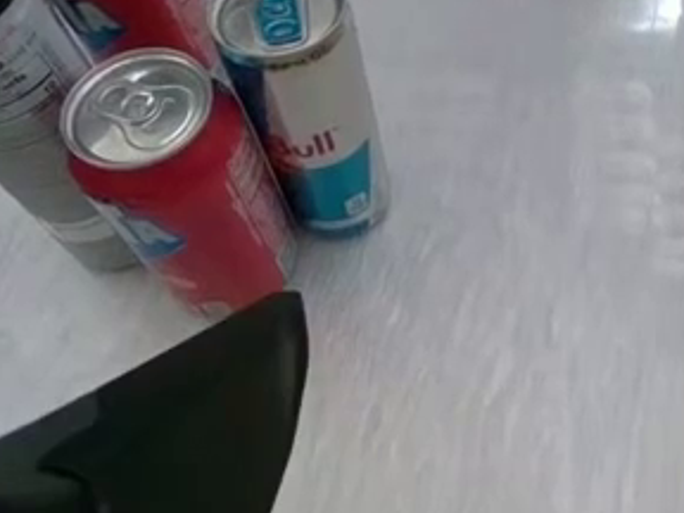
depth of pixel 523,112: 16 inches
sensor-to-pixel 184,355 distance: 3 inches
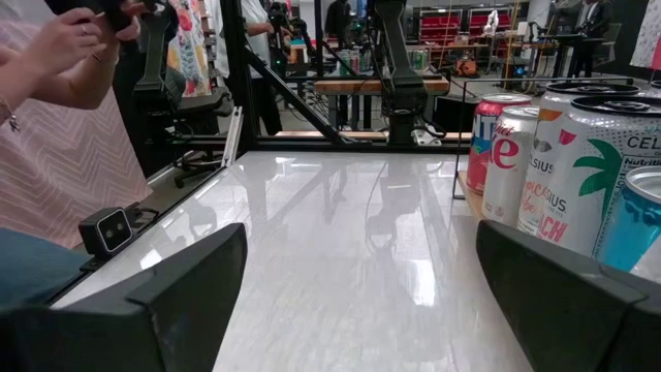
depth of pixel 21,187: 70 inches
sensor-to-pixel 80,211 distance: 83 inches
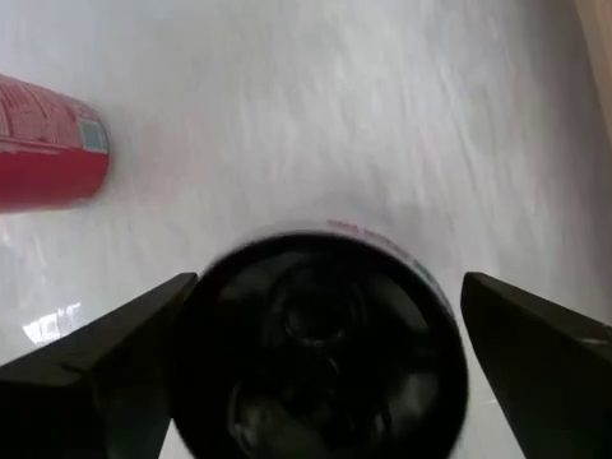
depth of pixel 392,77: 9 inches
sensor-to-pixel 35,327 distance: 10 inches
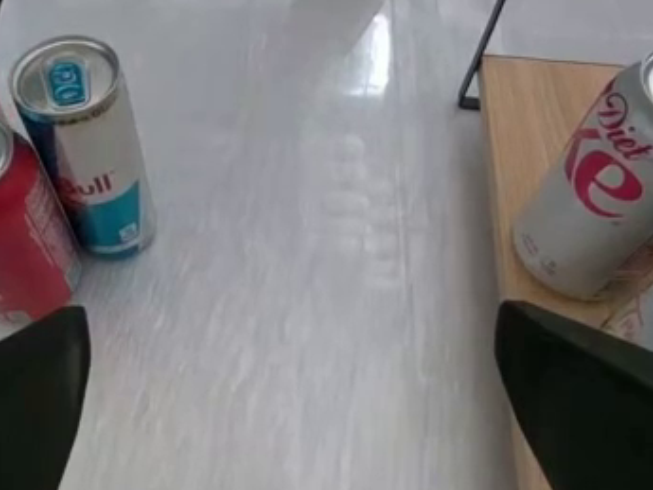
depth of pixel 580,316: 13 inches
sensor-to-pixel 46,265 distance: 12 inches
